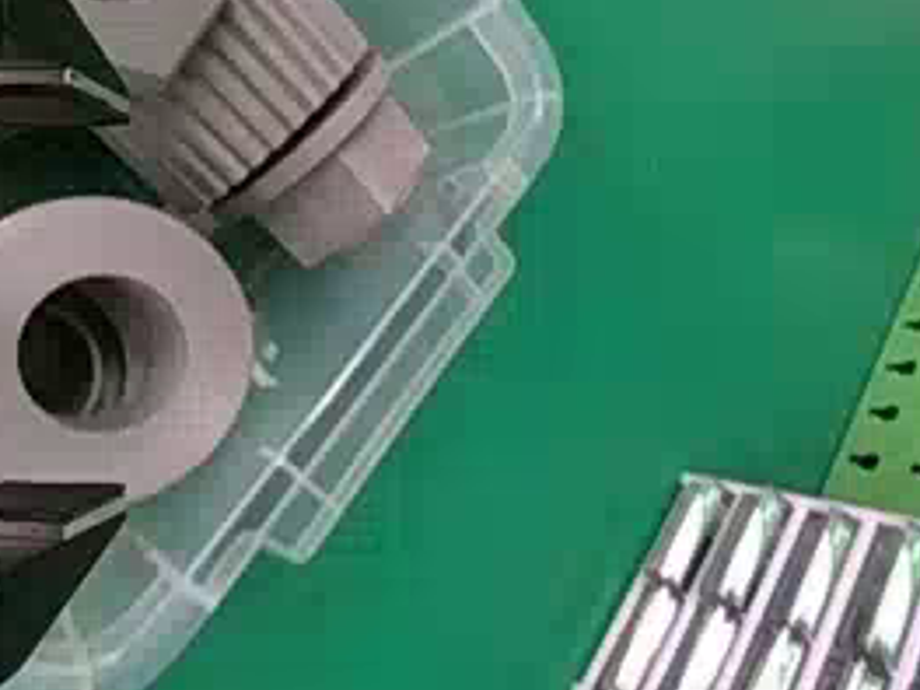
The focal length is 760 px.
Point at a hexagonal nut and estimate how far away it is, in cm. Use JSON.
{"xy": [323, 218], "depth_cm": 30.6}
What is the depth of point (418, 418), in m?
0.425
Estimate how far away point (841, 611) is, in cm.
39.7
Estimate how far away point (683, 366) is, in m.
0.544
